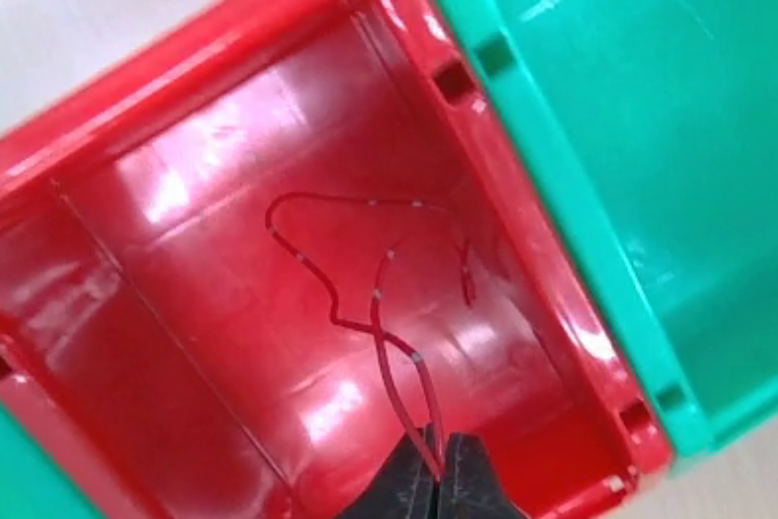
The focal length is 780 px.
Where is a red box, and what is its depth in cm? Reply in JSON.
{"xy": [97, 254], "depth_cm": 22.4}
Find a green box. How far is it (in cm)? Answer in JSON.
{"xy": [678, 36], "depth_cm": 23.7}
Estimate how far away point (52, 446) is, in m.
0.17
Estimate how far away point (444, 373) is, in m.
0.26
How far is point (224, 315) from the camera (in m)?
0.24
